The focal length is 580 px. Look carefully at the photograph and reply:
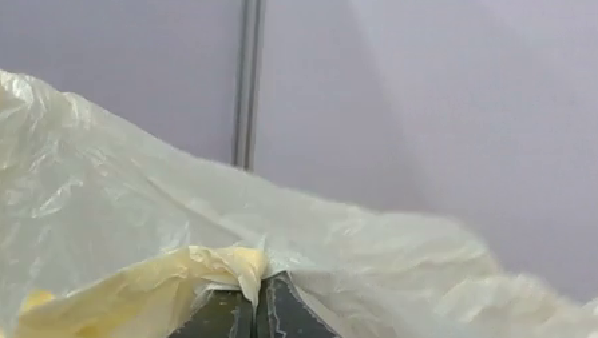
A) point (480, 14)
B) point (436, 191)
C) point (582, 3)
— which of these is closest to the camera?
point (582, 3)

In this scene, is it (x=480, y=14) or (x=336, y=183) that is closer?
(x=480, y=14)

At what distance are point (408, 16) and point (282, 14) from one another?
9.71 inches

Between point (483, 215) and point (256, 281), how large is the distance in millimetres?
661

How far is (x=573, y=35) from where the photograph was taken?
63.5cm

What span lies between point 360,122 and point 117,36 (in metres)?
0.384

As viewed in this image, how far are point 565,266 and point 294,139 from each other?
459mm

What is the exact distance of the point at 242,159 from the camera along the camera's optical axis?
1064 mm

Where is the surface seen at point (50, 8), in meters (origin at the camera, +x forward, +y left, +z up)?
(0.781, 0.341, 0.219)

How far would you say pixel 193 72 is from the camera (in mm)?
962

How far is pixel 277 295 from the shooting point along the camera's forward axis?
0.352ft

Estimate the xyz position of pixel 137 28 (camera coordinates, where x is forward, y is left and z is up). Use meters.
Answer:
(0.874, 0.247, 0.212)

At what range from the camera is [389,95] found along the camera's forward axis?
32.24 inches

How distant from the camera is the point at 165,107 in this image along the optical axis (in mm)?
942

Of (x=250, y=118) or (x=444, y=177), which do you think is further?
(x=250, y=118)

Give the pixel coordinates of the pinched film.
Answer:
(253, 267)

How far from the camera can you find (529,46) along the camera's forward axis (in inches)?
26.36

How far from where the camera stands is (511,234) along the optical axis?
71.0cm
